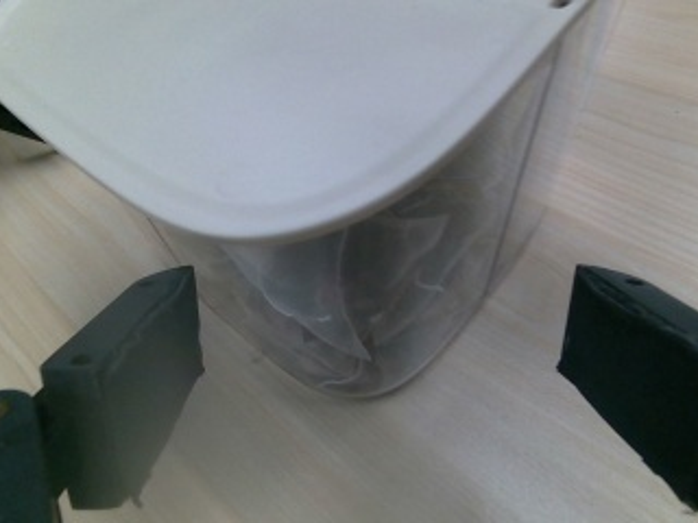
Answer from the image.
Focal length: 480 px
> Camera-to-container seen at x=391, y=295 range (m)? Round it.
0.13 m.
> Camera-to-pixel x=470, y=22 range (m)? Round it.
0.11 m.
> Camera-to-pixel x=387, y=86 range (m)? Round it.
0.10 m.
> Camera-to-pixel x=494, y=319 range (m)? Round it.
0.19 m.
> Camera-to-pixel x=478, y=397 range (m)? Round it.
0.17 m.
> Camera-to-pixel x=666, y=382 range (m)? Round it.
0.07 m.
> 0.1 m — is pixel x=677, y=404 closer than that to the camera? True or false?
True.
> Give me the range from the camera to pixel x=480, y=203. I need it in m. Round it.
0.13 m.
